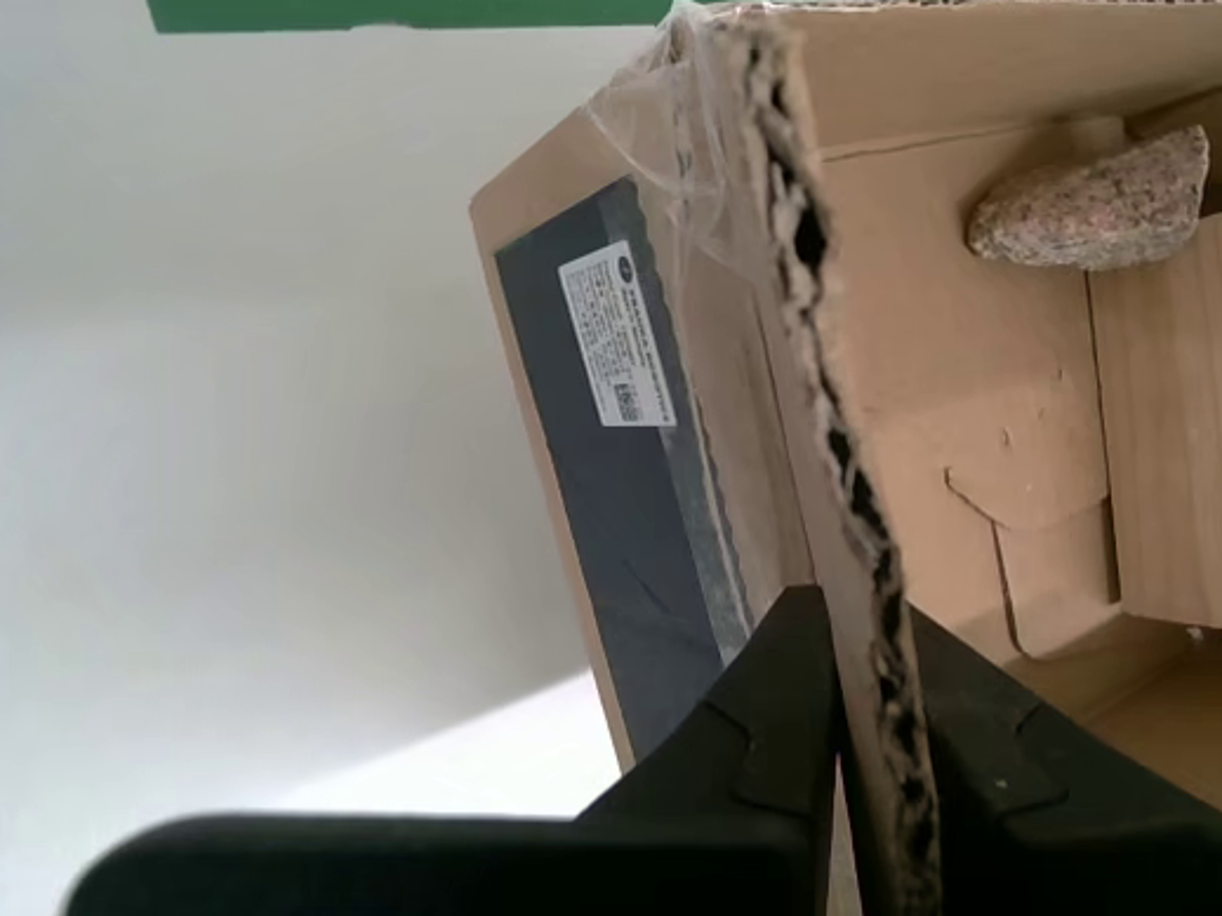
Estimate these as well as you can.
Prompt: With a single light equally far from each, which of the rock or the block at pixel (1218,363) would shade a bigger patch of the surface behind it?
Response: the block

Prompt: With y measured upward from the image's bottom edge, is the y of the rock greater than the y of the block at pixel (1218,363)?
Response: yes

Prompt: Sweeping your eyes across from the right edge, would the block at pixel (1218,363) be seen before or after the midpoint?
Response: before

